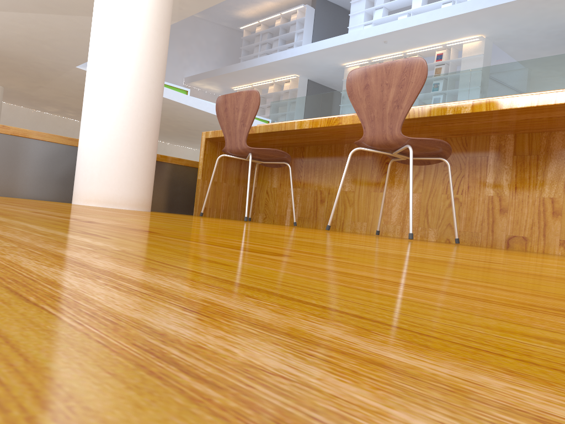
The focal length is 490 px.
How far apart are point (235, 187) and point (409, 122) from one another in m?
1.67

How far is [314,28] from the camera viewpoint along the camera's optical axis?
14055mm

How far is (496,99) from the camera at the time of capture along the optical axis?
196 centimetres

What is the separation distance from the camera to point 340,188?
2092 mm

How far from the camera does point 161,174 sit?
352 centimetres

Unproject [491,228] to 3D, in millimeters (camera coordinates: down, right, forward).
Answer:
(82, 1019, 2386)

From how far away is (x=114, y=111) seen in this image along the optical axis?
261 centimetres

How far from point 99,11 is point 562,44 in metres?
10.1

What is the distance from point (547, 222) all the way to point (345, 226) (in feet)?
3.81

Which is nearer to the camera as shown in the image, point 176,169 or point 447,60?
point 176,169

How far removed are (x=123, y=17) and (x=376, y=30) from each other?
8.75 meters

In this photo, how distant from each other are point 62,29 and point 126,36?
19.2 feet

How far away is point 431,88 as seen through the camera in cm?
942

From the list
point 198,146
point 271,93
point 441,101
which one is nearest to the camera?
point 441,101

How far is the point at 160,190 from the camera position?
11.6 ft

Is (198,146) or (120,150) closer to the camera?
(120,150)

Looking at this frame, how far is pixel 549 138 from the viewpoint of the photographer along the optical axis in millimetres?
2228

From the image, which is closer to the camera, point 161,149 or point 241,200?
point 241,200

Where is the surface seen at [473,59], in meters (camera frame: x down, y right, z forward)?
(-3.12, 3.91, 10.01)

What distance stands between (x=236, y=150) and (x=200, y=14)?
48.3ft

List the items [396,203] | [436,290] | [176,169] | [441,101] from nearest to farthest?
[436,290] → [396,203] → [176,169] → [441,101]

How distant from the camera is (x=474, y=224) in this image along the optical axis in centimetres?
245

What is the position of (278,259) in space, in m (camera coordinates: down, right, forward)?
(0.03, 0.00, 0.26)
